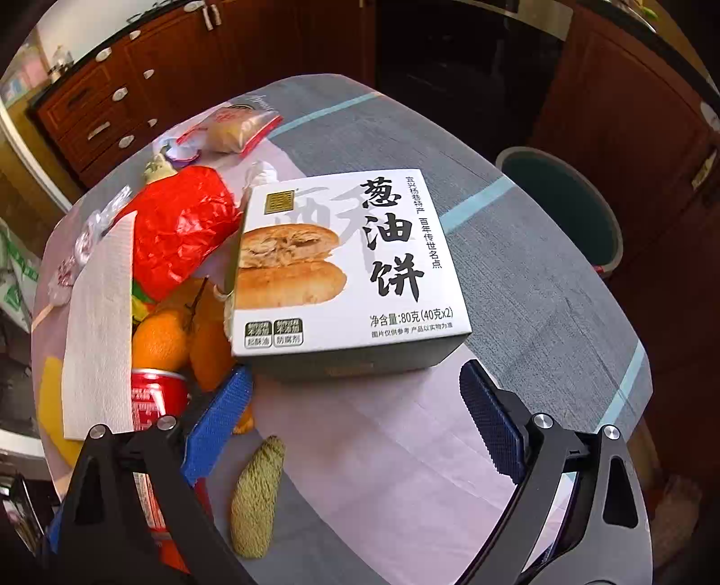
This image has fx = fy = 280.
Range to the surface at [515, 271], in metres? 0.185 metres
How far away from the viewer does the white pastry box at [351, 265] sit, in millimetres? 116 millimetres
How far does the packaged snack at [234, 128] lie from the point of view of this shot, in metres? 0.236 metres
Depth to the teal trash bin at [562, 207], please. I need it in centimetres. 38.0 centimetres
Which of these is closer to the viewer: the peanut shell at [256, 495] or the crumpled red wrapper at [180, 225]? the peanut shell
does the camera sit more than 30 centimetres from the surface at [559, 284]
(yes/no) no
